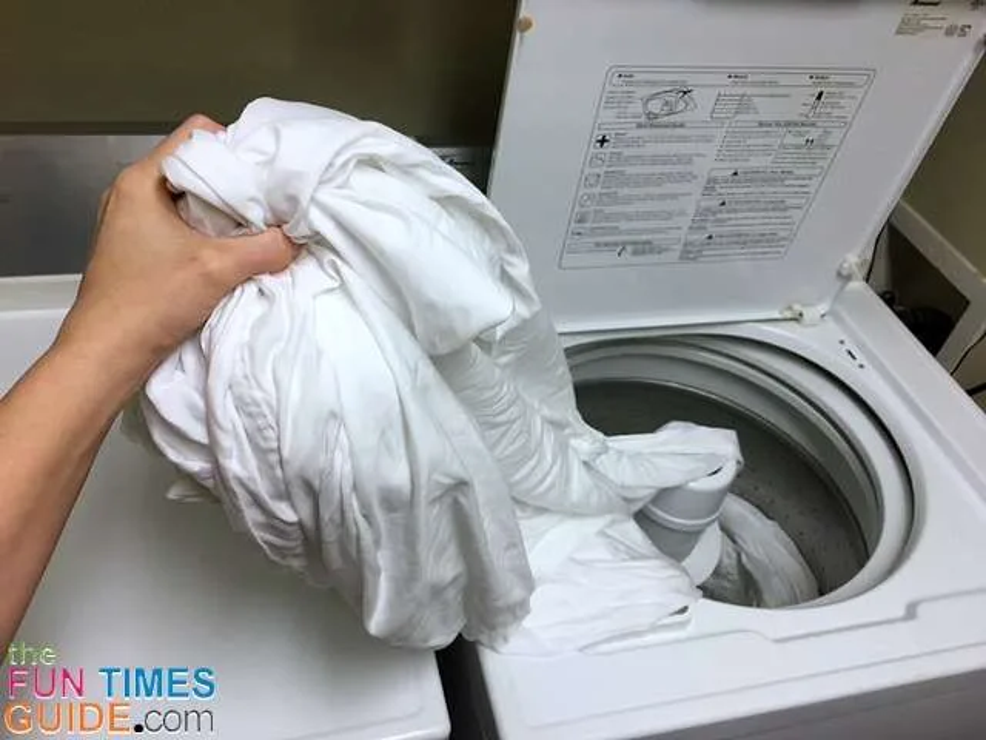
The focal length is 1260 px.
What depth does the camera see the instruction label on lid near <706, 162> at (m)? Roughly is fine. 1.4
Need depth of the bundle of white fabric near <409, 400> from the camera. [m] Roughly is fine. 1.0
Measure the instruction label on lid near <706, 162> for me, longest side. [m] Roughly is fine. 0.4
